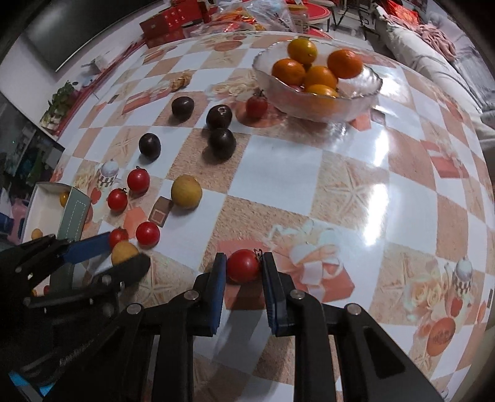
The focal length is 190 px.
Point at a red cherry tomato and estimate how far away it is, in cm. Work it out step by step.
Position in the image: (243, 265)
Endpoints: (243, 248), (243, 284)
Size in the image = 284 − 248 = 36 px
Real size ≈ 2.3 cm
Distance = focal length × real size ÷ size in the image = 190 × 2.3 ÷ 36 = 12.1 cm
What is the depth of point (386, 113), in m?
0.154
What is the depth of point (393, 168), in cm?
13.3
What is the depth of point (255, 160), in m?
0.159
